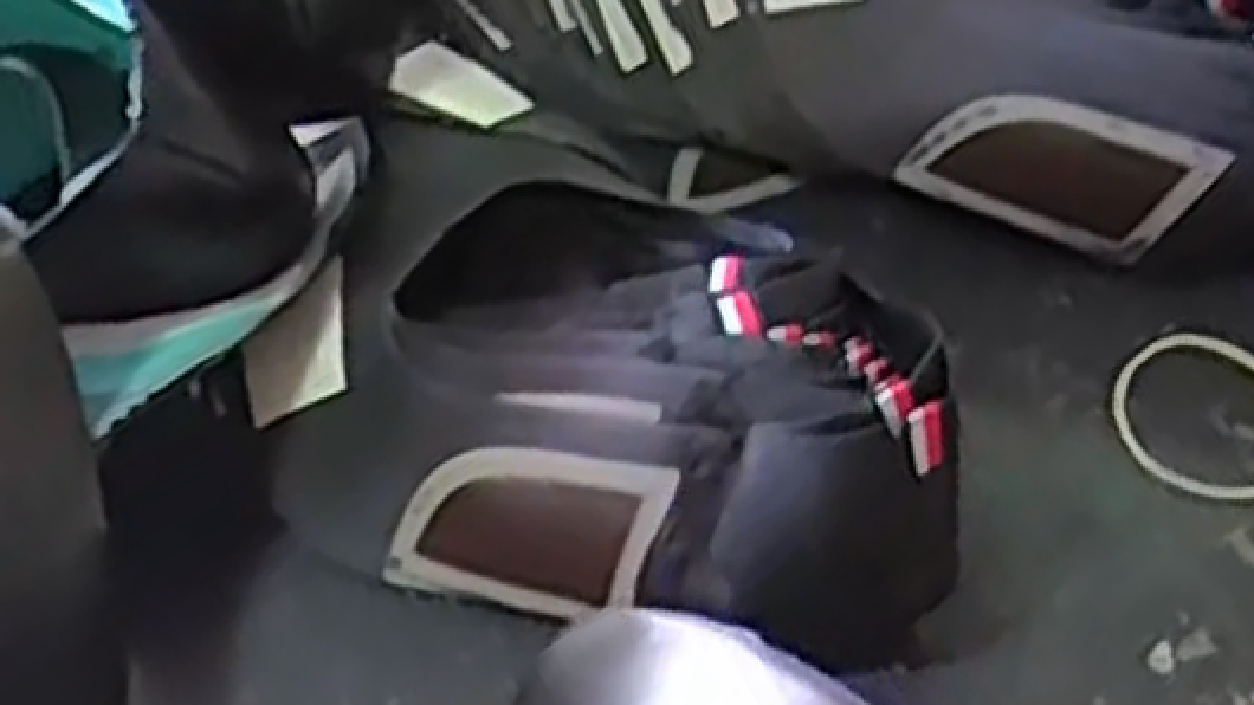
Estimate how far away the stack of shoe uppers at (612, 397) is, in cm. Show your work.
Edge pixels: (339, 318), (959, 533)
True size ~ 16.6 cm
Size in the image = sqrt((959 - 339)**2 + (533 - 318)**2) = 656 px
Focal length ~ 1790 px
Depth = focal length * true size / size in the image = 1790 * 16.6 / 656 = 45.3 cm
